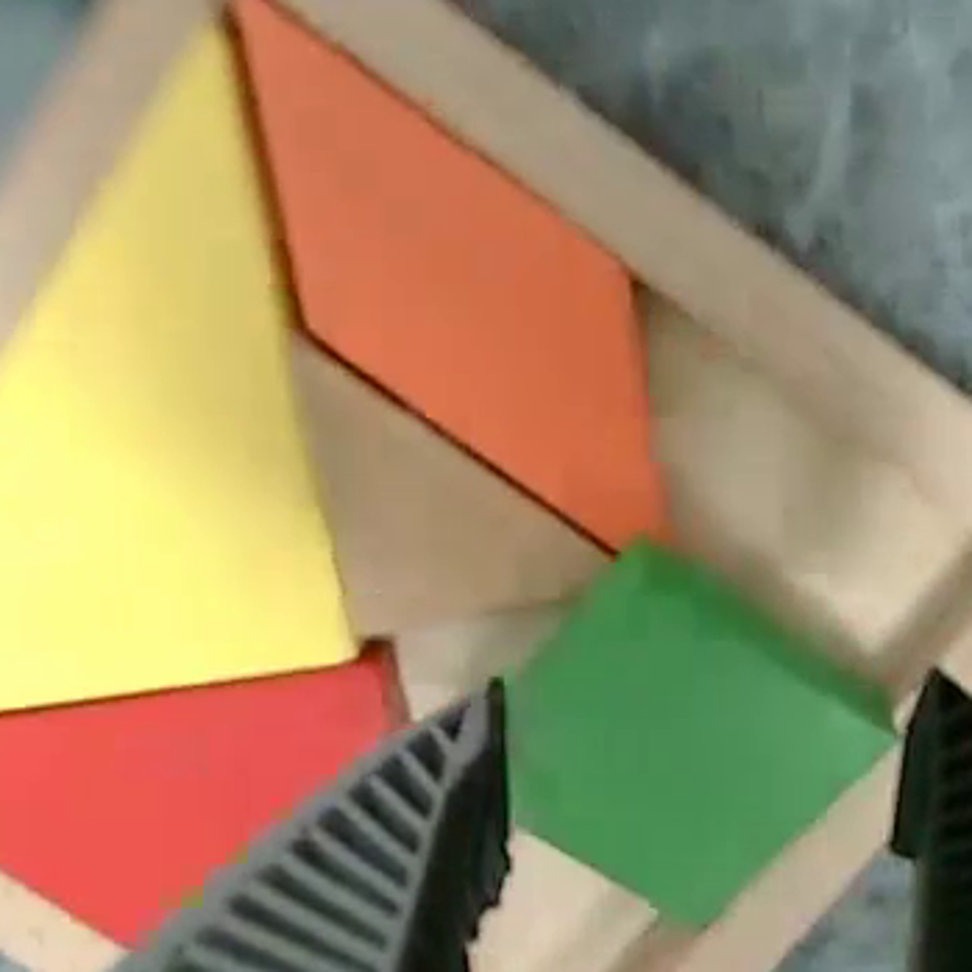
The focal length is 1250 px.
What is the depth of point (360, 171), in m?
0.126
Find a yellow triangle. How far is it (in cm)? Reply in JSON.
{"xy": [96, 469], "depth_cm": 13.6}
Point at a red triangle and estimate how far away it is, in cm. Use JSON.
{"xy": [123, 786], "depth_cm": 14.6}
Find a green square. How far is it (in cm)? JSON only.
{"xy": [692, 722], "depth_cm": 14.1}
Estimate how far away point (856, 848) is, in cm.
15.1
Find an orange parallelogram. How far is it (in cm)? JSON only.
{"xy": [458, 274], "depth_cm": 13.0}
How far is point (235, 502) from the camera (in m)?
0.137
